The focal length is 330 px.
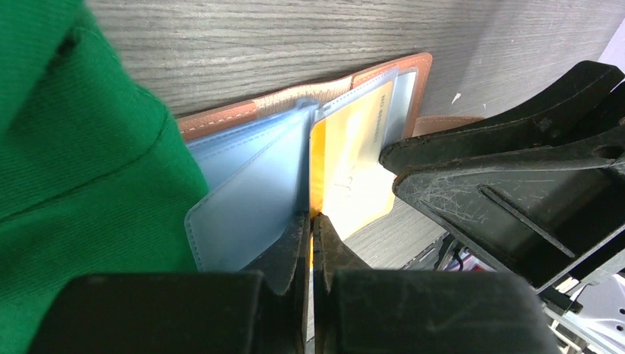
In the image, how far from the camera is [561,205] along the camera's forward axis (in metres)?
0.14

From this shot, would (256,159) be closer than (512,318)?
No

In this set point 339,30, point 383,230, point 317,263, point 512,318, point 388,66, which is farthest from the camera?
point 383,230

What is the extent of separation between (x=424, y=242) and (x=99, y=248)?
33.4 centimetres

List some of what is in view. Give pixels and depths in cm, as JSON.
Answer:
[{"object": "yellow credit card", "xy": [356, 159], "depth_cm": 15.7}]

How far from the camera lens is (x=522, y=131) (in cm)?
16.4

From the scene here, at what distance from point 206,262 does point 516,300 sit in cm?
8.6

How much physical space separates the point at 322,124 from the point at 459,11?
0.333ft

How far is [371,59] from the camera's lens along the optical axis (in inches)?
5.35

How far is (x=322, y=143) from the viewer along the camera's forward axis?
13.1 cm

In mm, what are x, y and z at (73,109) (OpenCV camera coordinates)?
(-44, -13, 61)

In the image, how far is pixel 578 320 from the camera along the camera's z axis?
36.5 cm

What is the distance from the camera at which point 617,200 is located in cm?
13.0

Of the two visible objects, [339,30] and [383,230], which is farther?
[383,230]

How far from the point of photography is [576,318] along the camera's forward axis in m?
0.37

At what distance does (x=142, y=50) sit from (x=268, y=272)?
6.0cm

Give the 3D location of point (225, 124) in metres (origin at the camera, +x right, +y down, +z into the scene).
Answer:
(-0.026, -0.016, 0.099)

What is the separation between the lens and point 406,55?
0.499ft
